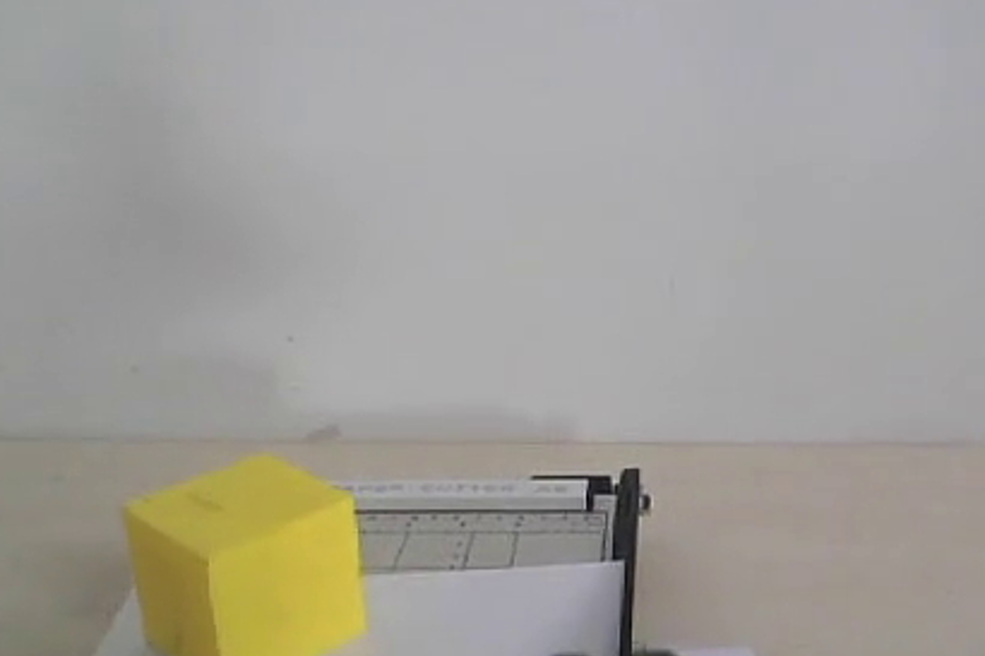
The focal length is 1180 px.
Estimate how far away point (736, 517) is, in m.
0.612
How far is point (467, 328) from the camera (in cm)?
67.4
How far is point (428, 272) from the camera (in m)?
0.660
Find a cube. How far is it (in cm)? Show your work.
Pixel: (243, 553)
Endpoints: (143, 615), (359, 536)
Size in the image = √((359 − 143)² + (615 − 536)²) = 230 px
True size ≈ 8.5 cm
Distance = focal length × true size / size in the image = 1180 × 8.5 / 230 = 43.6 cm
